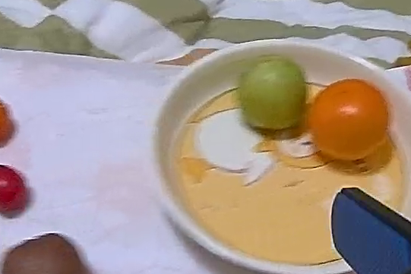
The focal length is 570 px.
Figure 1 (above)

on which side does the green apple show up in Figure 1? right
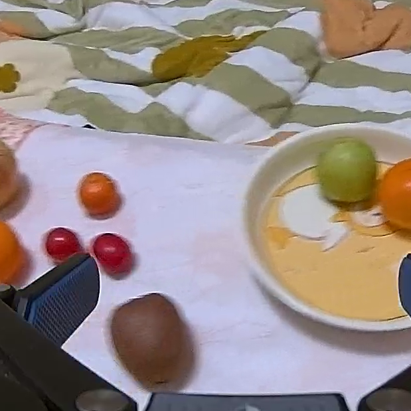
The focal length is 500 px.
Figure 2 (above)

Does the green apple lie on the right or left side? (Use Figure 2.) right
